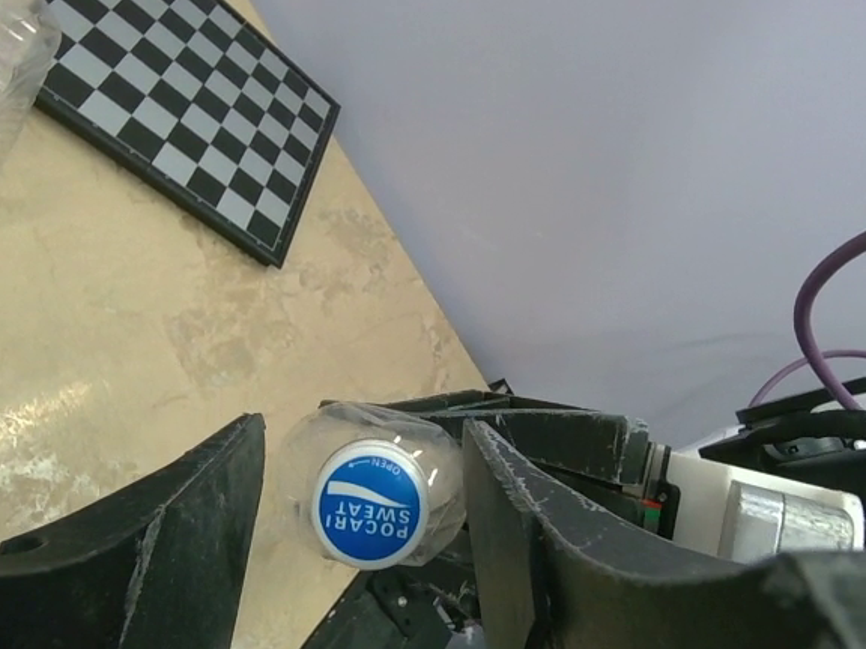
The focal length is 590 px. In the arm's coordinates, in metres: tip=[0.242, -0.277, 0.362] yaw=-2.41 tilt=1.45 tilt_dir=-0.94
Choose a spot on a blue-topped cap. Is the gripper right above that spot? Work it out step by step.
Blue-topped cap: at (372, 502)
Going straight down, the gripper lands at: (8, 592)
Offset right in the image: about 0.004 m
Offset up in the image: about -0.018 m (measured parallel to the ground, though from here the point appears above the landing spot)
Image right, in the arm's axes = (cos(yaw), sin(yaw)) = (cos(-2.41), sin(-2.41)) = (-0.744, -0.668)
Image up, in the arm's axes = (-sin(yaw), cos(yaw)) = (0.668, -0.744)
Move = offset right * image right + offset up * image up = 0.004 * (-0.744, -0.668) + (-0.018) * (0.668, -0.744) = (-0.015, 0.011) m
Goal = tip + move = (0.242, -0.277) + (-0.015, 0.011) = (0.227, -0.266) m
Length of the move = sqrt((-0.015)^2 + 0.011^2) = 0.019 m
Lined up (within 0.02 m)? 0.019 < 0.02, so yes
